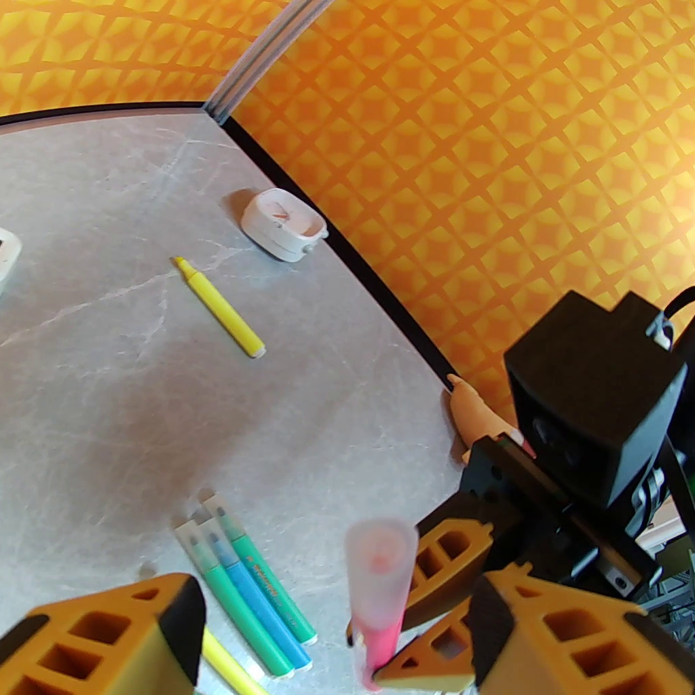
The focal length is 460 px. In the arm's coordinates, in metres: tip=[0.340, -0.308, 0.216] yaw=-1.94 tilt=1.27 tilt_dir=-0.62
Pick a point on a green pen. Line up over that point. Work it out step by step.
Green pen: pixel (260, 573)
Where the gripper would land: (92, 621)
Error right in the picture ≈ 0.110 m
Error up in the picture ≈ 0.056 m
Picture right, in the arm's axes = (cos(yaw), sin(yaw)) = (cos(-1.94), sin(-1.94)) = (-0.361, -0.933)
Picture up, in the arm's axes = (-sin(yaw), cos(yaw)) = (0.933, -0.361)
Move = error right × picture right + error up × picture up = 0.110 × (-0.361, -0.933) + 0.056 × (0.933, -0.361) = (0.013, -0.123) m
New position = tip + move = (0.340, -0.308) + (0.013, -0.123) = (0.353, -0.431) m
Distance to move = √(0.013² + (-0.123)²) = 0.124 m
Lined up before the move (within 0.02 m)? 0.124 ≥ 0.02, so no
